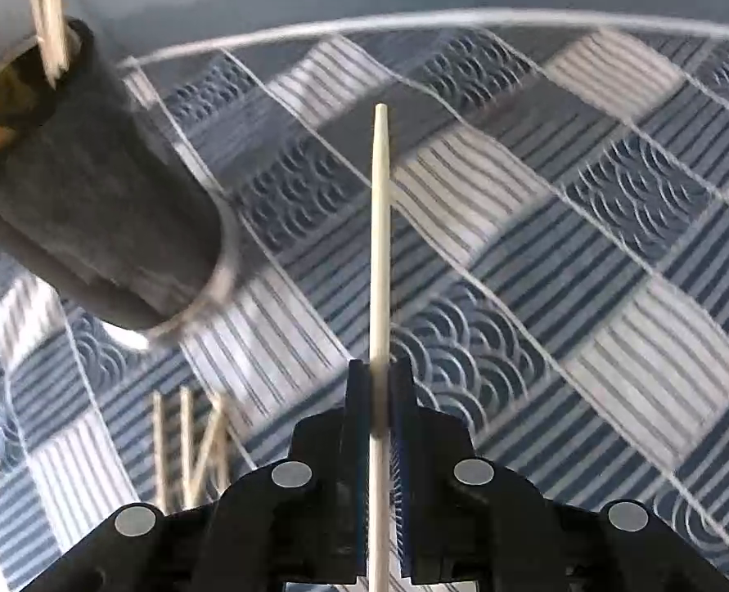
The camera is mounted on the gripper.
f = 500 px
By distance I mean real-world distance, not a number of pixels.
- Please give distance of the point at (29, 522) from the point at (443, 456). No need to be exact.
- About 0.32 metres, straight-line.
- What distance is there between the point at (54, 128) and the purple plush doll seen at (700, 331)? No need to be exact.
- I can't spot any purple plush doll.
- Give a pixel on the tabletop, and its distance along the optical axis in meters.
- (697, 280), 0.22 metres
- From the camera's point of view, is the point at (95, 492) more than 0.2 metres away? Yes or no?
- Yes
